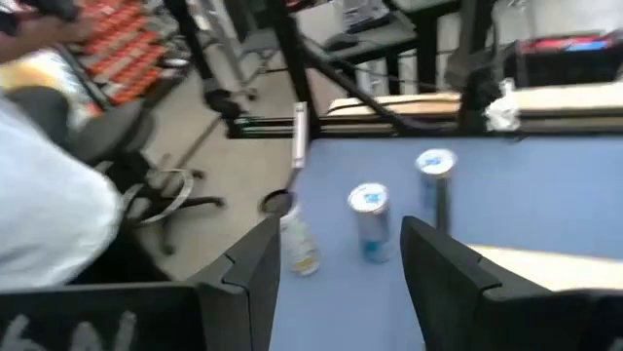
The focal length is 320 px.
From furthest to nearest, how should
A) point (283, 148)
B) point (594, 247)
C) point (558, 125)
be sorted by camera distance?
1. point (283, 148)
2. point (558, 125)
3. point (594, 247)

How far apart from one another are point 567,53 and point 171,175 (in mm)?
2468

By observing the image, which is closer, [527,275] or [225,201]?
[527,275]

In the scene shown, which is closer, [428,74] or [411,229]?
[411,229]

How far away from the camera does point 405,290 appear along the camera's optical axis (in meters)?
0.465

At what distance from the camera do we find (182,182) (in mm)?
2139

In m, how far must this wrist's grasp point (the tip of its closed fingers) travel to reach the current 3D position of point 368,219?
0.337

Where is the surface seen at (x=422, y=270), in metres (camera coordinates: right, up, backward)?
(0.030, -0.026, -0.088)

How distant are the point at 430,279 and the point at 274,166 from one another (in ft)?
6.874

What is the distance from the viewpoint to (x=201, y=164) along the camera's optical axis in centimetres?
239.3

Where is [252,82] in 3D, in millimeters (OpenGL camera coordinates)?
(-603, 919, -3064)

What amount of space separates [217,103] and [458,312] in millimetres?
808

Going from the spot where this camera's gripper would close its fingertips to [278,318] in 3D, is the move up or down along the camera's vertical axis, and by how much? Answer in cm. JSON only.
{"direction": "down", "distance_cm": 19.7}

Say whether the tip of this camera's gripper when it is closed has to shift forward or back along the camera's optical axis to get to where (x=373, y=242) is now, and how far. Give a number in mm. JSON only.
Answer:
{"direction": "forward", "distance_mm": 361}

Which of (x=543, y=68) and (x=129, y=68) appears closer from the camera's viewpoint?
(x=543, y=68)

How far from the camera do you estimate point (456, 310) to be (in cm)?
7.3

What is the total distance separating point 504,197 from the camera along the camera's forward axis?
21.14 inches

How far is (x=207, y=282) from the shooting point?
0.063 metres

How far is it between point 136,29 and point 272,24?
3635 millimetres

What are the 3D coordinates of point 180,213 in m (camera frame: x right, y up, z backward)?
(-0.867, -0.231, -2.033)

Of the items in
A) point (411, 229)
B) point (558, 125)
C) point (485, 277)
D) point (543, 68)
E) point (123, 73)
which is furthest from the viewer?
point (123, 73)

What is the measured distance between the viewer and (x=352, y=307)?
464 mm

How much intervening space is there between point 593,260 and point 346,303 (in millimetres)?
324

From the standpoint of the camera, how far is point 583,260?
39.4cm

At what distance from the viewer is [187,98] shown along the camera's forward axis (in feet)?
11.002

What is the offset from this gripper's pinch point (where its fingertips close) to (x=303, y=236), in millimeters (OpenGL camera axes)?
(-27, -68, -355)

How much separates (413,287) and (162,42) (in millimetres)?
4375
